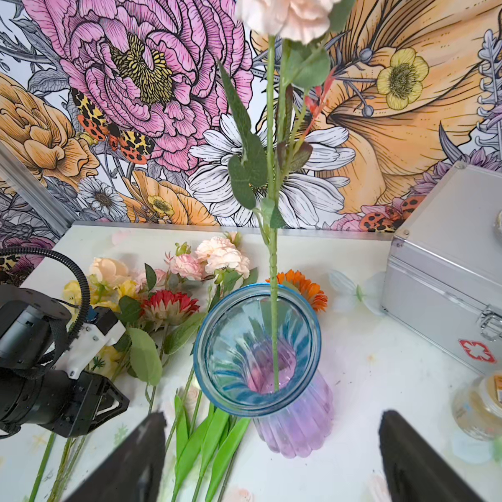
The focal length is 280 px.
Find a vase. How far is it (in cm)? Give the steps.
Position in the image: (275, 410)
Opposite edges: (199, 385), (318, 363)
Span in pixels = √((318 − 199)² + (385 − 363)²) = 121 px
True span ≈ 8.8 cm
Depth = focal length × true span ÷ span in pixels = 280 × 8.8 ÷ 121 = 20.4 cm
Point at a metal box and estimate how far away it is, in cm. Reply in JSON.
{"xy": [490, 286], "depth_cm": 27.4}
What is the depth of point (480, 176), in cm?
34.9
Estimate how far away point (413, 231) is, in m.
0.320
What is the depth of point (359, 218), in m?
0.547
